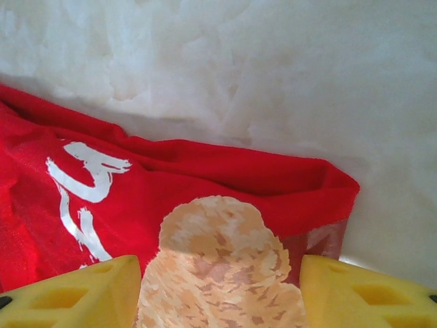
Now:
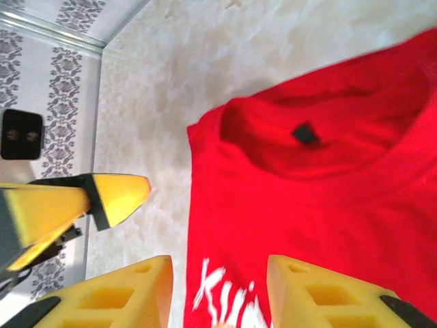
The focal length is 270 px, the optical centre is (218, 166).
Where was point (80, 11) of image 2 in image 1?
out of view
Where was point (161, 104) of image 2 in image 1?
out of view
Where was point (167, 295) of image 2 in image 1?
on the gripper
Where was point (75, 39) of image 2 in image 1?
out of view
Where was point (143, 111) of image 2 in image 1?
out of view
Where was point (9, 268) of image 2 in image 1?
out of view
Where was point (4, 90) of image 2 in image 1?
out of view
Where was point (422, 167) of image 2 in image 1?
out of view
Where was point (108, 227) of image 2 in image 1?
out of view
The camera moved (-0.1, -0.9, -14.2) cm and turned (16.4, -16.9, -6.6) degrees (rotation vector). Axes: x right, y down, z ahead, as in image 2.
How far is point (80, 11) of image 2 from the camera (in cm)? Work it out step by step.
Match in image 1: out of view, so can't triangulate
Depth ≈ 60.3 cm
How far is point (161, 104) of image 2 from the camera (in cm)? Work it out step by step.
Match in image 1: out of view, so can't triangulate
Depth ≈ 41.6 cm
